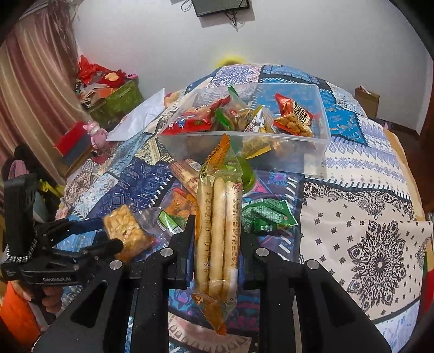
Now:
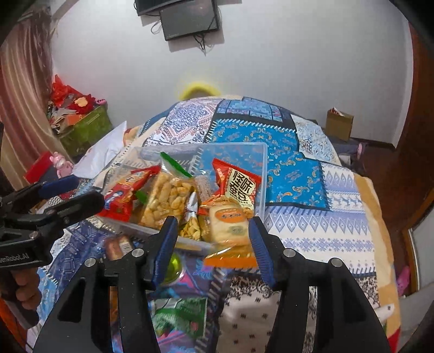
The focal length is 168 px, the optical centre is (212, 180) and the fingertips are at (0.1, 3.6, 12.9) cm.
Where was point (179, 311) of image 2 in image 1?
[267, 204]
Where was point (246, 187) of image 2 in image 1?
[303, 117]
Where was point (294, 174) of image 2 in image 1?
[337, 117]
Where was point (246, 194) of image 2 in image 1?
[304, 123]
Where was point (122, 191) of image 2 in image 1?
[194, 114]
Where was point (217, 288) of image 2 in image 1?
[293, 192]
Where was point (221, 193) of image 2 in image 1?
[288, 113]
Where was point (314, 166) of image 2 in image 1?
[351, 115]
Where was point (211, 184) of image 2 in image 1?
[272, 114]
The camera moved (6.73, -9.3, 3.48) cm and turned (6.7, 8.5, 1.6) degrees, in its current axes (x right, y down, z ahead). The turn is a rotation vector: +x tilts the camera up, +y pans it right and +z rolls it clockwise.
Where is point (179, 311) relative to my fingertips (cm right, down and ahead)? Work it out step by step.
In image 1: (267, 204)
Lens distortion: too large to triangulate
Estimated depth ≈ 13.4 cm
Right of the camera ≈ -3.4 cm
Down from the camera ≈ 13.7 cm
From the fingertips = (right, down, depth) − fingertips = (-3.4, 13.7, 13.4) − (0.1, 3.6, 12.9) = (-3.5, 10.1, 0.5) cm
Between the fingers? no
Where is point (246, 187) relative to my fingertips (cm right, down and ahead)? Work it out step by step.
In image 1: (303, 117)
Lens distortion: too large to triangulate
Estimated depth ≈ 24.4 cm
Right of the camera = (x − centre x) × depth / focal length = (246 − 212) × 24.4 / 168 = 4.9 cm
Down from the camera = (y − centre y) × depth / focal length = (187 − 180) × 24.4 / 168 = 1.0 cm
From the fingertips = (right, down, depth) − fingertips = (4.9, 1.0, 24.4) − (0.1, 3.6, 12.9) = (4.8, -2.6, 11.5) cm
Between the fingers? no
